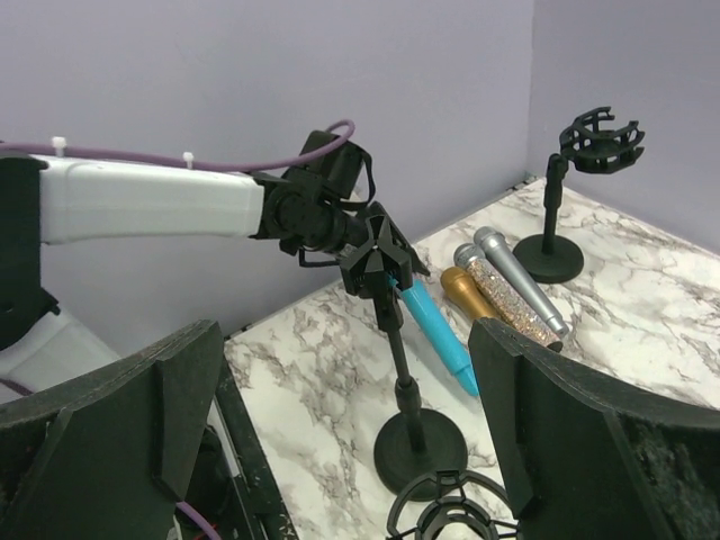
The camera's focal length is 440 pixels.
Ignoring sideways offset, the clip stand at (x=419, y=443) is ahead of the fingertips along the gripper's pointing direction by 9.1 centimeters.
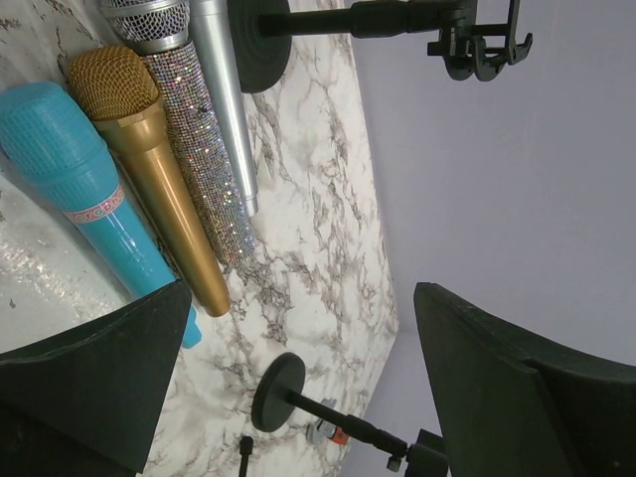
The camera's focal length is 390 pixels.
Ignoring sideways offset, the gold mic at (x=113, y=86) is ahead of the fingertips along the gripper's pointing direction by 12.1 centimeters.
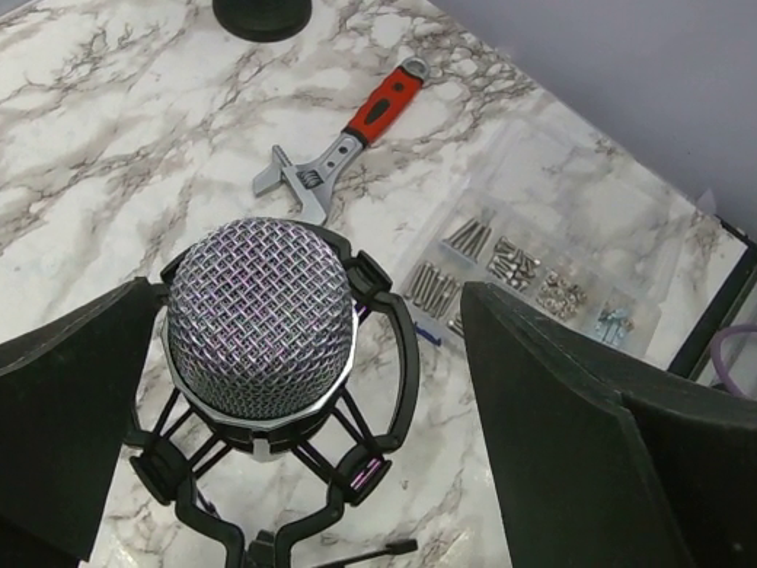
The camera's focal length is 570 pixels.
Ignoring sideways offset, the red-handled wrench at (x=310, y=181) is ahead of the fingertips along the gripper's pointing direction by 29.1 centimeters.
